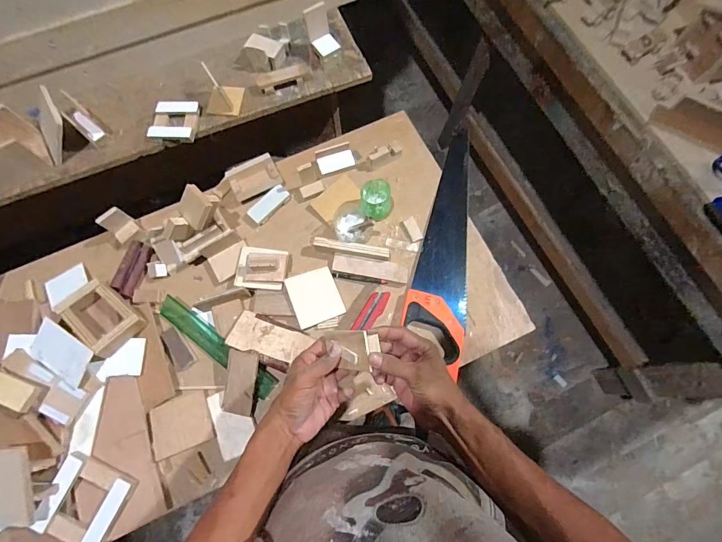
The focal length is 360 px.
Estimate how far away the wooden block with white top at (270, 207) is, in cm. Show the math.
Edge pixels: (251, 219), (285, 188)
Physical span: about 9.2 cm
Apparent span = sqrt((285 - 251)^2 + (219 - 188)^2) = 46 px
Distance from the camera = focal length * physical span / apparent span = 360 * 9.2 / 46 = 72.0 cm
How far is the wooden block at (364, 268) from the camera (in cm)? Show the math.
Edge pixels: (331, 263), (407, 275)
Physical span: about 14.4 cm
Apparent span = sqrt((407 - 331)^2 + (275 - 263)^2) = 77 px
Distance from the camera = focal length * physical span / apparent span = 360 * 14.4 / 77 = 67.3 cm
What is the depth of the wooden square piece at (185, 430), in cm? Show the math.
Edge pixels: (151, 436), (209, 413)
Physical span: about 10.3 cm
Apparent span = sqrt((209 - 151)^2 + (436 - 413)^2) = 62 px
Distance from the camera = focal length * physical span / apparent span = 360 * 10.3 / 62 = 59.8 cm
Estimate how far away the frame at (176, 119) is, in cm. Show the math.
Edge pixels: (147, 130), (197, 130)
Physical span: about 10.6 cm
Apparent span = 197 - 147 = 50 px
Distance from the camera = focal length * physical span / apparent span = 360 * 10.6 / 50 = 76.3 cm
